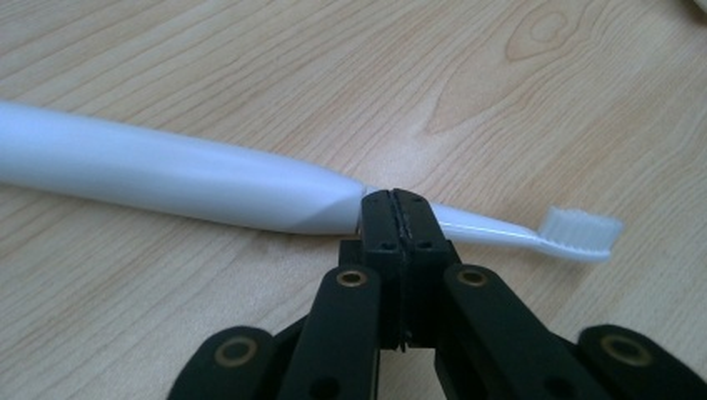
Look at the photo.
I'm wondering how far the toothbrush at (207, 177) is from pixel (137, 227). -> 3.3 cm.
I'm wondering how far pixel (349, 142) is from pixel (502, 162). -> 6.0 cm.
I'm wondering how far pixel (64, 217) is from pixel (446, 285). -> 12.4 cm.
